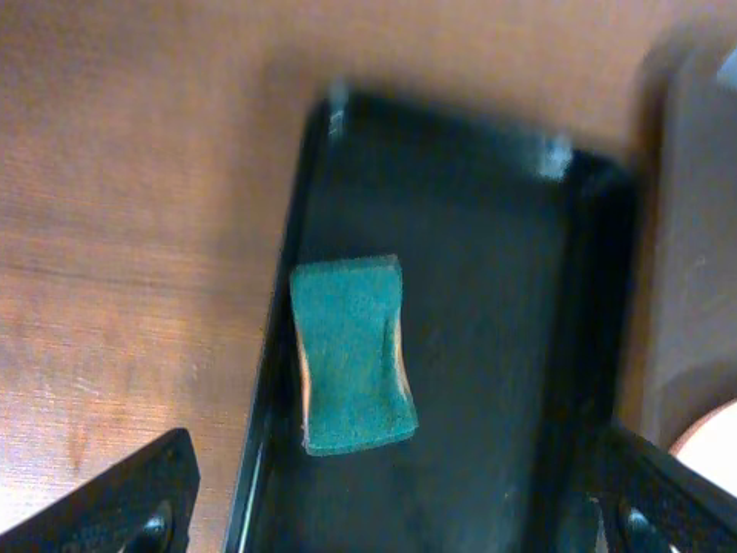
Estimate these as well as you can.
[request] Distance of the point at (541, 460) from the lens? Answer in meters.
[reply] 0.29
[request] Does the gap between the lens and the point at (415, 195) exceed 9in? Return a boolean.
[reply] true
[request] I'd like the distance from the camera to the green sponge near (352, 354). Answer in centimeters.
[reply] 26
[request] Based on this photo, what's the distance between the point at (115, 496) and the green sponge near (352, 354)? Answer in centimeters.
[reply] 19
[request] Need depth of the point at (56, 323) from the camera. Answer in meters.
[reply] 0.27
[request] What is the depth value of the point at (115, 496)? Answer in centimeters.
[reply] 7
